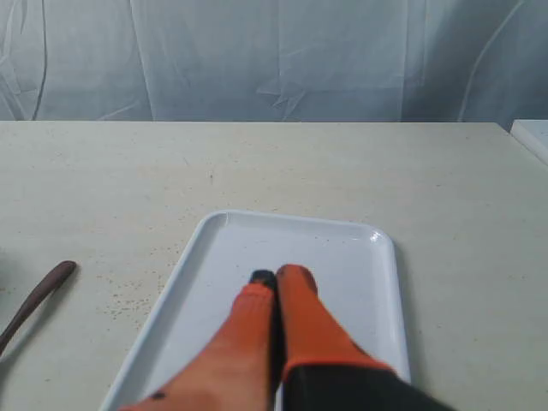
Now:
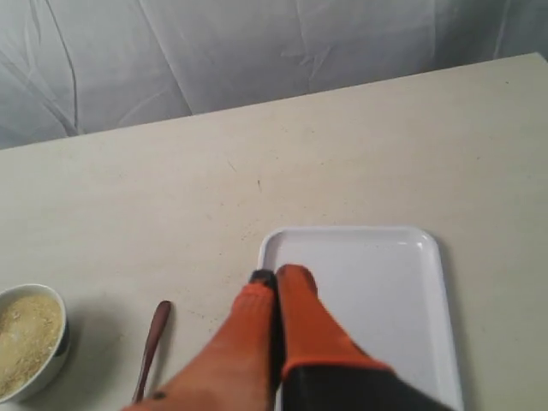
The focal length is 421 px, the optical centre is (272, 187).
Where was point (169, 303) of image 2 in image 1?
[73, 264]
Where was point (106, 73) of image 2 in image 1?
[79, 76]
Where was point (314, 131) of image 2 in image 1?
[278, 146]
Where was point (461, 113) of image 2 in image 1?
[424, 150]
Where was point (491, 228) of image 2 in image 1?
[449, 237]
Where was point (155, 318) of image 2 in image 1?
[49, 276]
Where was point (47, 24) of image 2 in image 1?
[34, 14]
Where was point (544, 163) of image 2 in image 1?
[503, 194]
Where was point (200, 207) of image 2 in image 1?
[141, 188]
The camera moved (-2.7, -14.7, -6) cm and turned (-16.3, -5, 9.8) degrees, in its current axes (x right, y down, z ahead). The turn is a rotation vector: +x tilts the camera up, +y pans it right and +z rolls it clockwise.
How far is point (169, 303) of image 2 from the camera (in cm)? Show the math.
Match in image 1: (73, 264)
Lens distortion: small
Without the rotation = (73, 264) rotated by (16.3, 5, -9.8) degrees = (125, 171)
Shift in y = 171 - 303 = -132 px
Pixels from centre = 171 - 187 = -16 px
Depth = (focal length * move down - pixels from centre * move ahead) / shift = (421 * (-14.7) - (-16) * (-6)) / (-132) = (-6188.7 - 96) / (-132) = -6284.7 / (-132) = 47.6 cm
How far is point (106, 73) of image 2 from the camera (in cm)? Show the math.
Match in image 1: (79, 76)
Lens distortion: small
Without the rotation = (79, 76) rotated by (16.3, 5, -9.8) degrees = (76, -22)
Shift in y = -22 - 73 = -95 px
Pixels from centre = -22 - 187 = -209 px
Depth = (focal length * move down - pixels from centre * move ahead) / shift = (421 * (-14.7) - (-209) * (-6)) / (-95) = (-6188.7 - 1254) / (-95) = -7442.7 / (-95) = 78.3 cm
